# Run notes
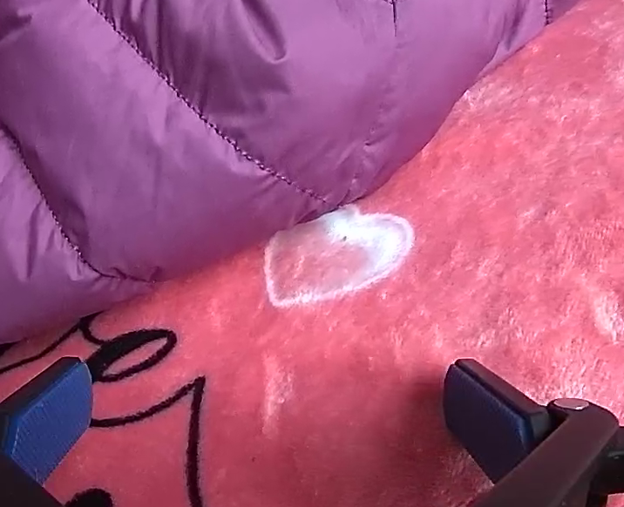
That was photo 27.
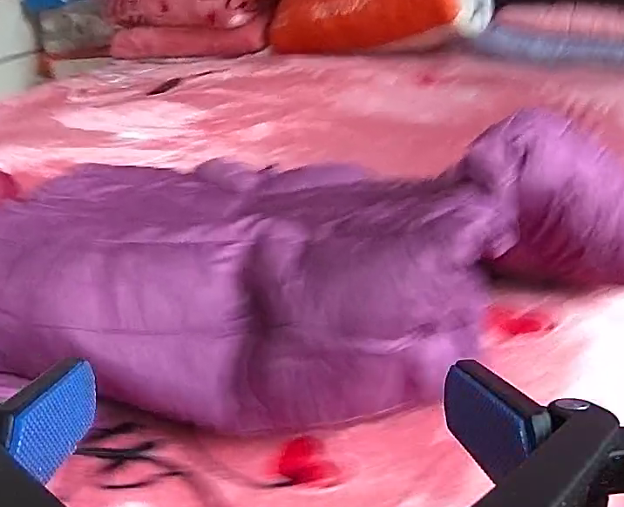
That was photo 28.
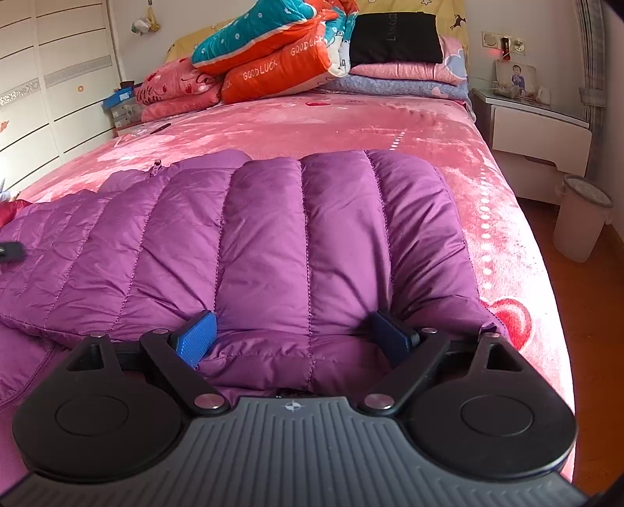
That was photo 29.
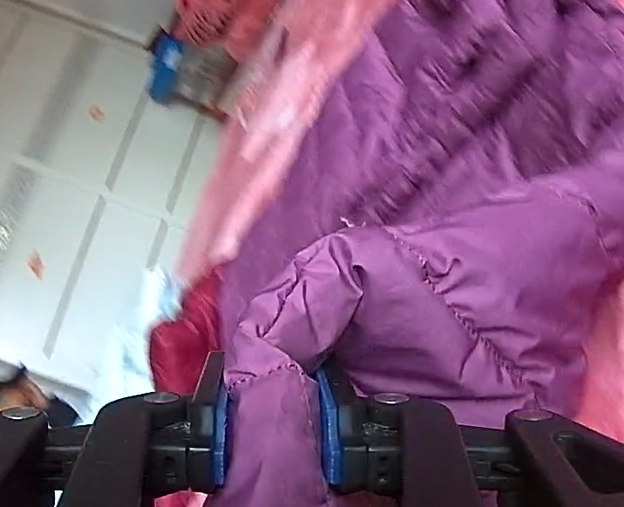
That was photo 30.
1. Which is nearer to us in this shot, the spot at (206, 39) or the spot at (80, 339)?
The spot at (206, 39).
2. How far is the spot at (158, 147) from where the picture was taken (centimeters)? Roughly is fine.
Approximately 289 cm.
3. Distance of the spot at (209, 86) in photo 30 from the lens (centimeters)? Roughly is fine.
Approximately 278 cm.
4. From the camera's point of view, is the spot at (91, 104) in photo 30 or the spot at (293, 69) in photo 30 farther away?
The spot at (91, 104) in photo 30.
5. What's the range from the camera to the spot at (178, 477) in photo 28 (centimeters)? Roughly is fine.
Approximately 36 cm.
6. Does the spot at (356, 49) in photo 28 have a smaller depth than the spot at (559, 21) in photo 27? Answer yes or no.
No.
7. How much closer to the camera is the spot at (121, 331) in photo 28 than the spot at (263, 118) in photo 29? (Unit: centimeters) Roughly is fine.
31 cm.
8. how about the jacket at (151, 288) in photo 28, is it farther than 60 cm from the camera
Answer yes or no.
No.
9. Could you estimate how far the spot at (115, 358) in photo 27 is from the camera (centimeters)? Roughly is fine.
Approximately 20 cm.
